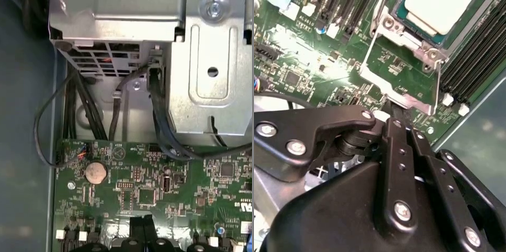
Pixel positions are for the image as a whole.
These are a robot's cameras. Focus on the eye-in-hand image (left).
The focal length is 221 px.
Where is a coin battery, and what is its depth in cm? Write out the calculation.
Position in the image: (96, 172)
Endpoints: (87, 180), (104, 164)
Apparent span = sqrt((104 - 87)**2 + (180 - 164)**2) = 23 px
True span ~ 2.2 cm
Depth = focal length * true span / apparent span = 221 * 2.2 / 23 = 21.1 cm
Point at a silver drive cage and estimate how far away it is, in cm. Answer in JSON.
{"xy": [210, 83], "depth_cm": 12.4}
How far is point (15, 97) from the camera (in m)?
0.142
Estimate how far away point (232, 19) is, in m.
0.124
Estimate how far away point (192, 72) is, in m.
0.125
